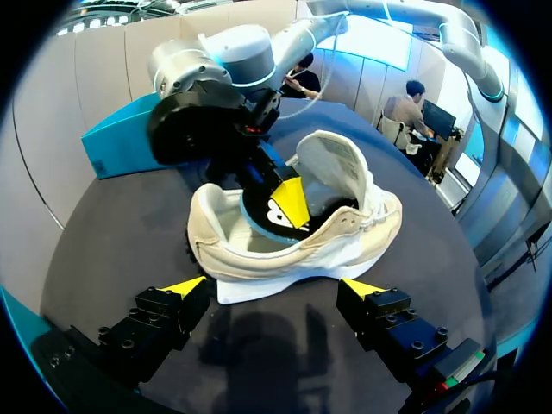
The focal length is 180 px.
Comparing the surface at (310,323) and the surface at (128,205), the smaller distance from the camera belongs to the surface at (310,323).
Between the surface at (252,336) and the surface at (173,175), the one that lies farther from the camera is the surface at (173,175).
The distance between the lens and the surface at (162,112) is 10.6cm.
The estimated distance from the surface at (292,200) to the surface at (128,205) is 32.2cm.
Going straight from the surface at (252,336) to the surface at (162,112) covers 22.2cm.
In camera coordinates, the surface at (379,134) has a depth of 57.1cm.
From the look of it, the surface at (292,200) is 14.4cm from the camera.
